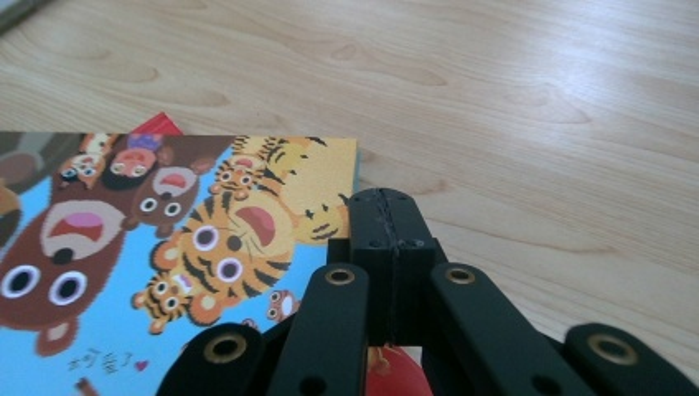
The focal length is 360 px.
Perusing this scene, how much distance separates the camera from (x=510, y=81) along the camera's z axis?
17.9 centimetres

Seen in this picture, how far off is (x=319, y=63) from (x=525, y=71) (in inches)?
4.23

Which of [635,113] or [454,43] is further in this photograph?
[454,43]

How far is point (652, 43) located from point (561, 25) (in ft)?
0.15

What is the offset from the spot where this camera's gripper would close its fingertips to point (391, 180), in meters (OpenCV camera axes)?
(0.010, -0.014, 0.042)

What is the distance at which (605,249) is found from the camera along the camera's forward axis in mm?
132

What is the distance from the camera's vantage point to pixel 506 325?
55mm

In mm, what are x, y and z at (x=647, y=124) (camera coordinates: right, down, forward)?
(134, -33, 160)

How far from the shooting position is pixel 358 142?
0.16m

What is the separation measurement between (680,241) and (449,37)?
0.14 meters

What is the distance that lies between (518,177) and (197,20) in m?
0.21

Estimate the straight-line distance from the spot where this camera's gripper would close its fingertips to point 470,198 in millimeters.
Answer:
54

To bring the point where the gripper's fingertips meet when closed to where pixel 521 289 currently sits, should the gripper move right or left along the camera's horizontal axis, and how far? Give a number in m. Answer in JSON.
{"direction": "right", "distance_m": 0.053}

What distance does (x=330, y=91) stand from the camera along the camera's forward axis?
0.18m

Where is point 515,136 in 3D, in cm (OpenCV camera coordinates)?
(7.5, -2.8, 16.2)

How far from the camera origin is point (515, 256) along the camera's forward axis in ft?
0.44

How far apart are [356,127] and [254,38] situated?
9.4 centimetres

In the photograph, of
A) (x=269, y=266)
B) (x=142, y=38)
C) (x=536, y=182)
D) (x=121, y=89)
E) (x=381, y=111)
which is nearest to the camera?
(x=269, y=266)

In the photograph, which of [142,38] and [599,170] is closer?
[599,170]

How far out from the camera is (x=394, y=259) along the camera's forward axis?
7.2cm

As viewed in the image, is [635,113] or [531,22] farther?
[531,22]

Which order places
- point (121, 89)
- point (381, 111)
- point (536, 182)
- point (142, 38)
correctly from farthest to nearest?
point (142, 38)
point (121, 89)
point (381, 111)
point (536, 182)

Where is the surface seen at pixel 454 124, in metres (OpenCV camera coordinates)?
(0.049, -0.034, 0.168)

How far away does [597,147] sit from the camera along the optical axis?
0.511 feet

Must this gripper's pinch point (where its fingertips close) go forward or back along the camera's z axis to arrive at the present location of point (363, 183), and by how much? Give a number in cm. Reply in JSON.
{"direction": "forward", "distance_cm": 4.2}

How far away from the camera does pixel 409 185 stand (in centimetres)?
15.2

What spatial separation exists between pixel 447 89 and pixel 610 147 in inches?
3.00
